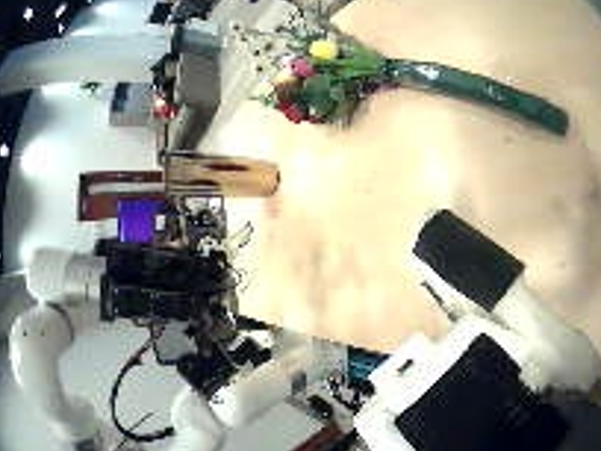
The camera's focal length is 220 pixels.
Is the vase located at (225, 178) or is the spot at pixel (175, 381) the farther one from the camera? Farther: the spot at pixel (175, 381)
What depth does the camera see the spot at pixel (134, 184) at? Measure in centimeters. Roughly 329.2 centimeters.
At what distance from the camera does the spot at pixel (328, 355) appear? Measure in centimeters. It's 48.6 centimeters away.
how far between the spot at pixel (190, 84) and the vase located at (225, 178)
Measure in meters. My estimate is 2.752 meters.
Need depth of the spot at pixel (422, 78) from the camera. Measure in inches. Roughly 10.7 inches from the viewpoint.
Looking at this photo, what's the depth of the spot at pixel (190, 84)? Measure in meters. The spot at pixel (190, 84) sits about 2.360 meters away.
